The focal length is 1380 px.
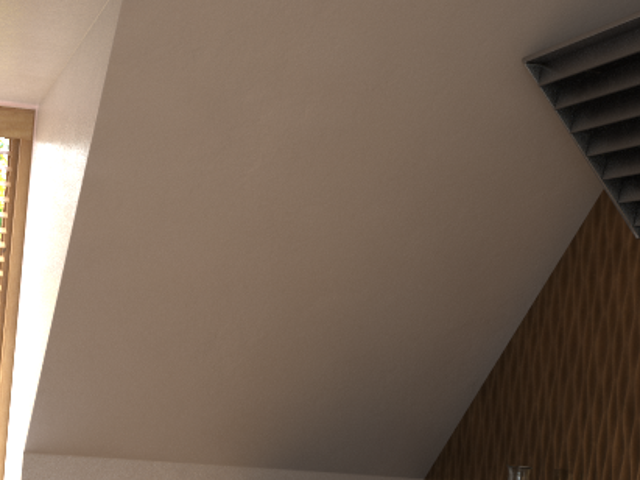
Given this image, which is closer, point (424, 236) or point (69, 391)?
point (424, 236)

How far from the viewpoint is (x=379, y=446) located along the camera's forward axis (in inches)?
166

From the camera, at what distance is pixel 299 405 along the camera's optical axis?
13.1ft

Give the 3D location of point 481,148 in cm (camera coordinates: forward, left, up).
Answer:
(332, -37, 21)

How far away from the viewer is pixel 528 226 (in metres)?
3.54

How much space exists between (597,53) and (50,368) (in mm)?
1700

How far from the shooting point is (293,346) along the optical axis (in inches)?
149

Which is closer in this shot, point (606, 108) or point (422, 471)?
point (606, 108)

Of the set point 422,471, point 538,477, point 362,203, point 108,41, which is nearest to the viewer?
point 108,41

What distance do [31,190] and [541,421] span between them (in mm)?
1850

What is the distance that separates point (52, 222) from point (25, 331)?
62cm

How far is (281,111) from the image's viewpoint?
10.3 feet

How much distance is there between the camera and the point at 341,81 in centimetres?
310

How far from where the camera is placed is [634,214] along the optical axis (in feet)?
10.4

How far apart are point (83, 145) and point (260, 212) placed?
0.46 m

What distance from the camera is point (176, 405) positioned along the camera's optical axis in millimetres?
3925

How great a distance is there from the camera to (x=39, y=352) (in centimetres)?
380

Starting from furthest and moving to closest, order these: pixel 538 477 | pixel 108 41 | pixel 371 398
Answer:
1. pixel 371 398
2. pixel 538 477
3. pixel 108 41

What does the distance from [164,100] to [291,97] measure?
0.29 meters

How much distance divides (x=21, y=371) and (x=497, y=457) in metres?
1.50

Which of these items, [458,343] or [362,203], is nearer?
[362,203]

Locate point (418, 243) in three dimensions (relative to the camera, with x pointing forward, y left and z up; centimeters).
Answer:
(354, -24, -1)

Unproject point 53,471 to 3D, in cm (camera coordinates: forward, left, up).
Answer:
(403, 79, -69)
